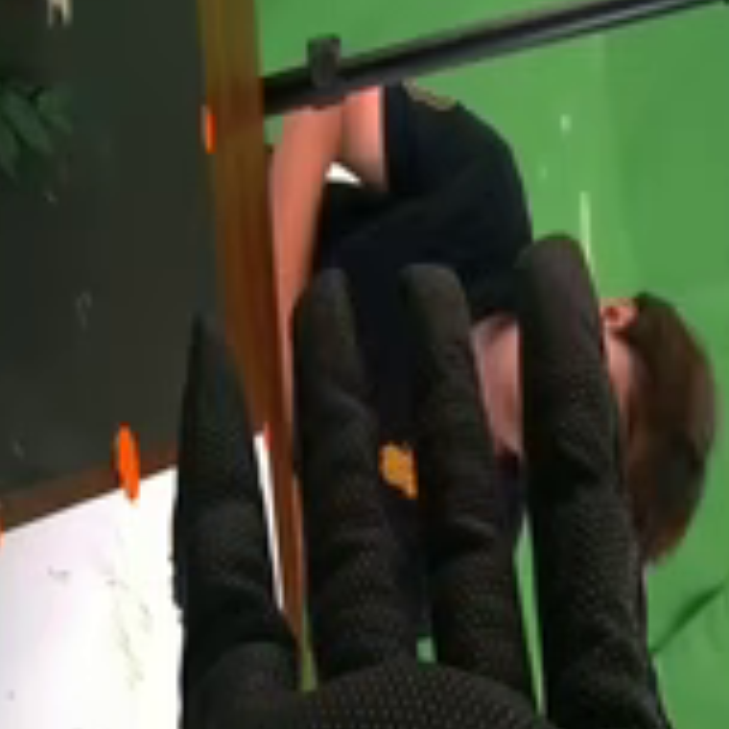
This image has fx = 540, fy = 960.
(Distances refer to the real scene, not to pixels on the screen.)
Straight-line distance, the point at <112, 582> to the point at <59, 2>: 0.14 m.
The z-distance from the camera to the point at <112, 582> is 0.25 m.
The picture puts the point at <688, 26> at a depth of 1.38 m.
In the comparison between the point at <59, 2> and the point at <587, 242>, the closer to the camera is the point at <59, 2>.
